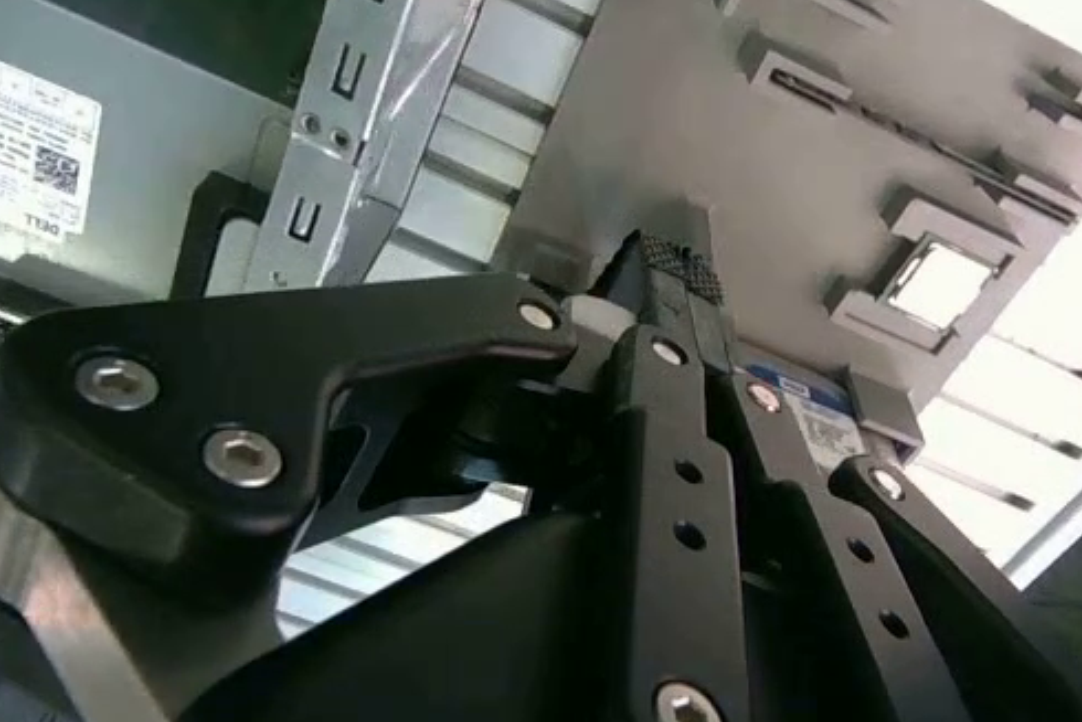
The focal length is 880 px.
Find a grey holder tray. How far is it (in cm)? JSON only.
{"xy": [773, 76], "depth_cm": 32.2}
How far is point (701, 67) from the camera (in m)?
0.341
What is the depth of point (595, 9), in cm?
33.7
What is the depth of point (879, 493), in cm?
11.9
